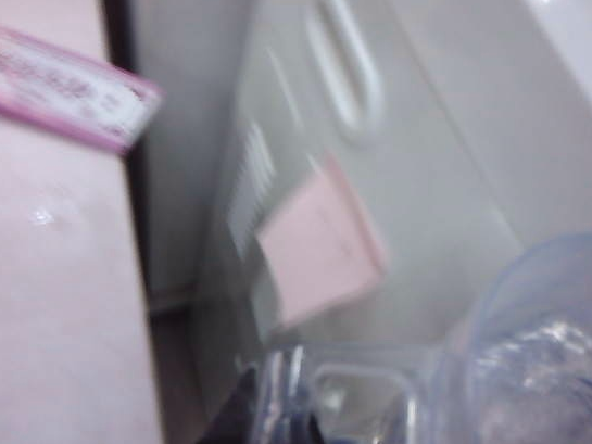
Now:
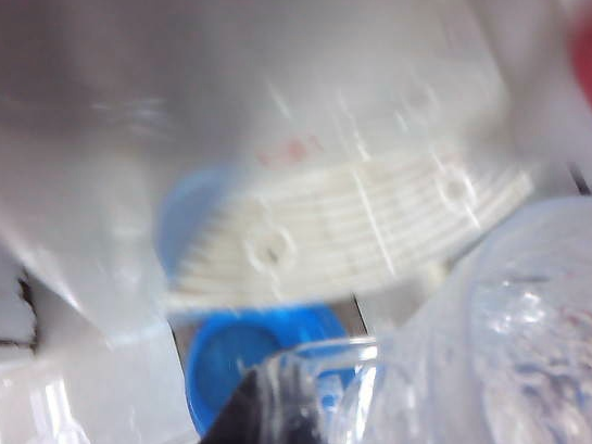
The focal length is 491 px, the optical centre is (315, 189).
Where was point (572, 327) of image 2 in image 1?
out of view
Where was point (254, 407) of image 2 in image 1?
on the gripper
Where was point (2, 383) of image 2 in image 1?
out of view
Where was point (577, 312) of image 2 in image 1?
out of view
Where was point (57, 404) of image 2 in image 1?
out of view
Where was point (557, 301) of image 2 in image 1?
out of view
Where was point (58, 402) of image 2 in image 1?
out of view
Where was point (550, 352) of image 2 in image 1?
out of view
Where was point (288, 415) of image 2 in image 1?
on the gripper
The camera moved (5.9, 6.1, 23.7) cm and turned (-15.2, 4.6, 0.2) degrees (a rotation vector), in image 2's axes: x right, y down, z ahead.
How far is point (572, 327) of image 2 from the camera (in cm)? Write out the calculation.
Match in image 1: out of view, so can't triangulate
Depth: about 14.1 cm
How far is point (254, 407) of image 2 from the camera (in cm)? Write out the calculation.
Match in image 1: it moves with the camera, so can't triangulate
Depth: about 8.4 cm
